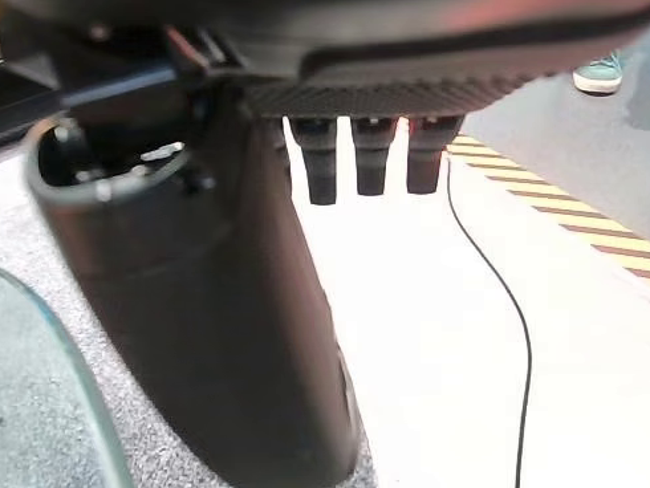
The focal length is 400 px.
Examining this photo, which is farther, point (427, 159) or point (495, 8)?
point (427, 159)

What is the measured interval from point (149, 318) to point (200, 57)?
3.4 cm

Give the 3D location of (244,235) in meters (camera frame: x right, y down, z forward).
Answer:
(-0.011, -0.001, 0.053)

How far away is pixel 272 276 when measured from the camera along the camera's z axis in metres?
0.059

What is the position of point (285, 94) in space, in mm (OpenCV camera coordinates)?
(-6, -22, 60)

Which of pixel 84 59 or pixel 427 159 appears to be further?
pixel 427 159

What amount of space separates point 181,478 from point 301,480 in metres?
0.391

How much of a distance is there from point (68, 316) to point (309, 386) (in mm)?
633

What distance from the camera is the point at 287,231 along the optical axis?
62 mm

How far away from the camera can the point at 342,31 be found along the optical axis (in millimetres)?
48

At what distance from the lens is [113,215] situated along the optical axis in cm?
4.6

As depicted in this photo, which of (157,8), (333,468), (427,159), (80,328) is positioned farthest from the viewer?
(80,328)

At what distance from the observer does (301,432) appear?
7.4 cm

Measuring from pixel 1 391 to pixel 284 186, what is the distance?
0.626m

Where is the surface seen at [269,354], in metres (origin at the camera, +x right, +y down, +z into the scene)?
(-0.008, 0.017, 0.063)

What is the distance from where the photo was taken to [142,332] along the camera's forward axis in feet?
0.181

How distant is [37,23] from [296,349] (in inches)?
2.21

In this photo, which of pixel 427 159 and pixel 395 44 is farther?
pixel 427 159

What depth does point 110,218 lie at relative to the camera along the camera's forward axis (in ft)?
0.152

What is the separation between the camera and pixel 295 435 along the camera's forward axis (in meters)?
0.074

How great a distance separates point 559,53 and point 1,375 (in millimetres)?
680

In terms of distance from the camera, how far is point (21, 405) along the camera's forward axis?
0.497 meters

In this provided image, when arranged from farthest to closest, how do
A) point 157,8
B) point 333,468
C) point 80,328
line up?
point 80,328 → point 333,468 → point 157,8
